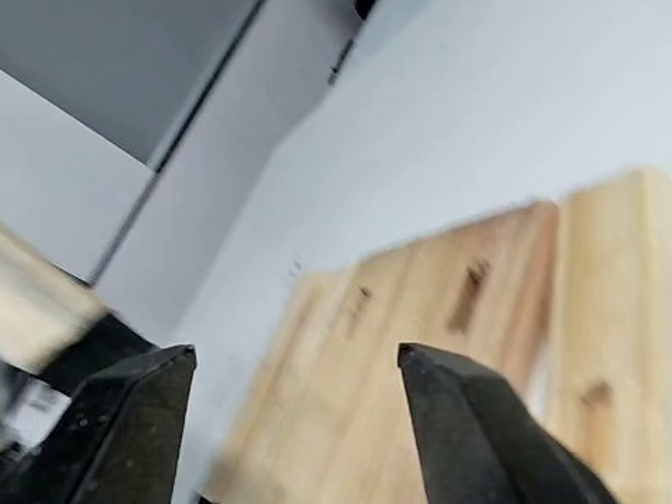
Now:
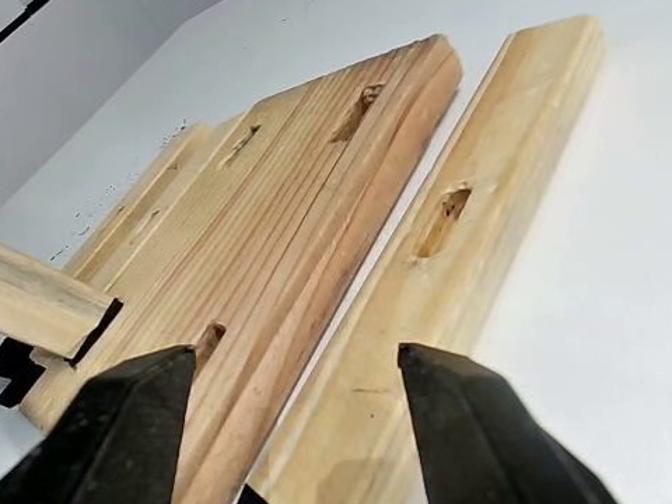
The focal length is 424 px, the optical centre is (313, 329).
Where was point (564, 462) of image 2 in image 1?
on the gripper
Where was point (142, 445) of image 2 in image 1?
on the gripper
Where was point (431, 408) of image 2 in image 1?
on the gripper
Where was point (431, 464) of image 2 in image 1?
on the gripper
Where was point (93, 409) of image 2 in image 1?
on the gripper
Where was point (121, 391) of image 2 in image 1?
on the gripper
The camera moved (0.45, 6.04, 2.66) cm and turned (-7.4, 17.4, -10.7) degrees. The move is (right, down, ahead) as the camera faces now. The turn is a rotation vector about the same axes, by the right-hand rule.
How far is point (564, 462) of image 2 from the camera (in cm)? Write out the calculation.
In image 1: it moves with the camera, so can't triangulate
Depth by eye ≈ 6.0 cm
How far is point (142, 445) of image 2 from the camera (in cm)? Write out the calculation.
In image 1: it moves with the camera, so can't triangulate
Depth by eye ≈ 7.2 cm
